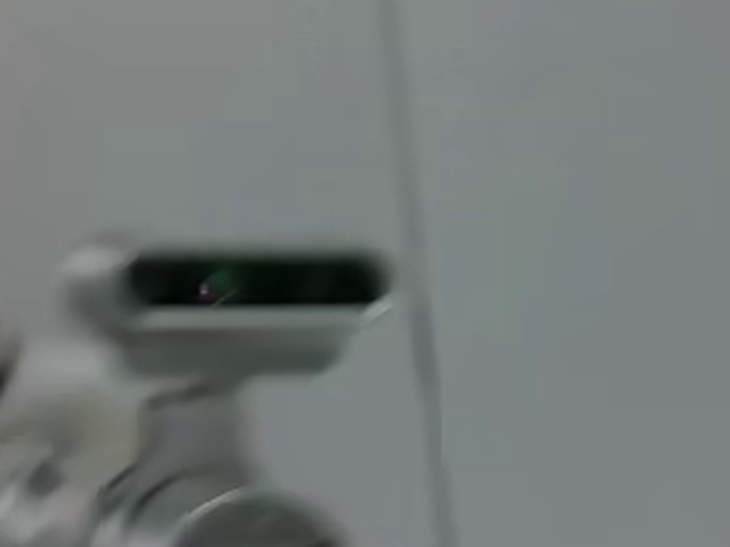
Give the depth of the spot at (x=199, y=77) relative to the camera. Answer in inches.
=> roughly 33.8 in
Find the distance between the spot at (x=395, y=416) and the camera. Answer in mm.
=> roughly 869 mm
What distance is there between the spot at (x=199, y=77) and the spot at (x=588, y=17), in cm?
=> roughly 21.2 cm
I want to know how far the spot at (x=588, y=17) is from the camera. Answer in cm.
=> roughly 86.3 cm
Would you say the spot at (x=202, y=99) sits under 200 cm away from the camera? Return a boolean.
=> true
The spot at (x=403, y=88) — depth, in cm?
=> roughly 86.2 cm
